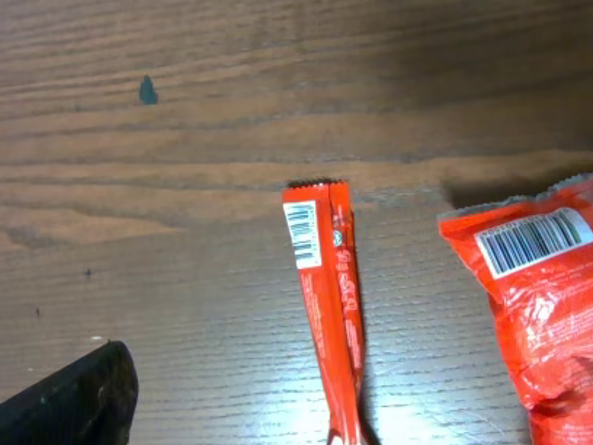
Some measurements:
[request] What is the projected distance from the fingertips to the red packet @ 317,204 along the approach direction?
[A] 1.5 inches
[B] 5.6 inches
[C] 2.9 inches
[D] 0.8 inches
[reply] B
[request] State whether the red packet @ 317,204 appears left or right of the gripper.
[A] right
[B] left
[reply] B
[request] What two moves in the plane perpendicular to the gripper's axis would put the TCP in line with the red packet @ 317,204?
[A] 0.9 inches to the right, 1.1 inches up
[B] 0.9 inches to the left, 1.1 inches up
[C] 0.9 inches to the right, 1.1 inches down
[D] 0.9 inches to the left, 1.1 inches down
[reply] D
